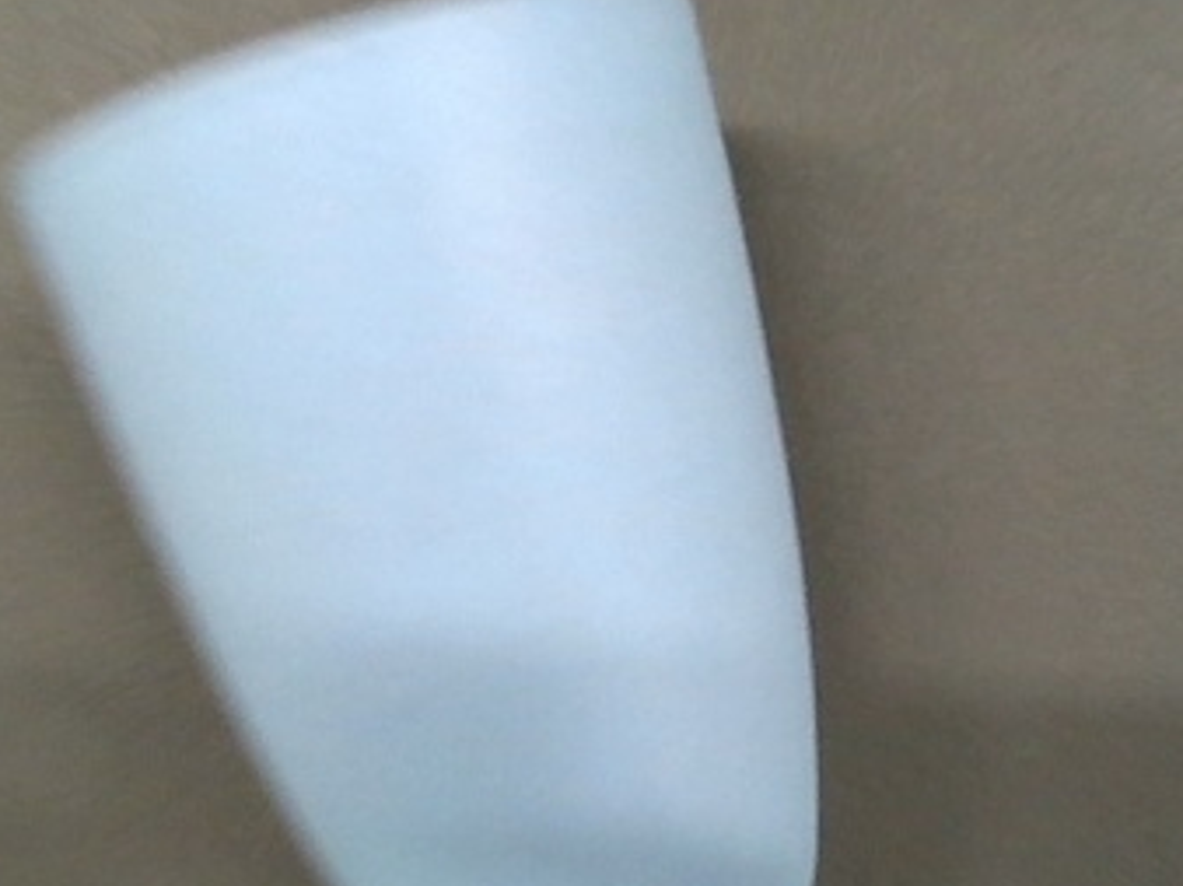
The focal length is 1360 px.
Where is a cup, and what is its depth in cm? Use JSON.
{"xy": [397, 274], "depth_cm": 13.1}
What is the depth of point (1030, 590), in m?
0.20
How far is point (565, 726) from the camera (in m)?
0.15
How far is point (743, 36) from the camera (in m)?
0.20
